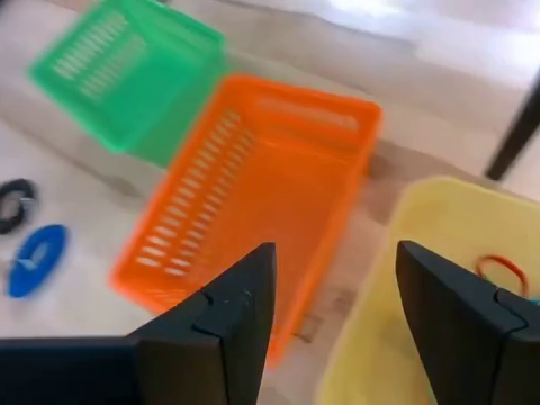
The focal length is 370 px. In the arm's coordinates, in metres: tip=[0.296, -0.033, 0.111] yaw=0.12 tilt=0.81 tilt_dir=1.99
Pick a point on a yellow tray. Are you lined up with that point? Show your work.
Yellow tray: at (467, 221)
Going straight down, the gripper lands at: (390, 311)
Offset right in the picture ≈ 0.051 m
Offset up in the picture ≈ 0.052 m
Picture right, in the arm's axes = (cos(yaw), sin(yaw)) = (cos(0.12), sin(0.12)) = (0.993, 0.120)
Picture up, in the arm's axes = (-sin(yaw), cos(yaw)) = (-0.120, 0.993)
Move = offset right · picture right + offset up · picture up = 0.051 · (0.993, 0.120) + 0.052 · (-0.120, 0.993) = (0.044, 0.058) m
Goal = tip + move = (0.296, -0.033) + (0.044, 0.058) = (0.340, 0.025) m
Length of the move = √(0.044² + 0.058²) = 0.073 m
Lined up (within 0.02 m)? 0.073 ≥ 0.02, so no
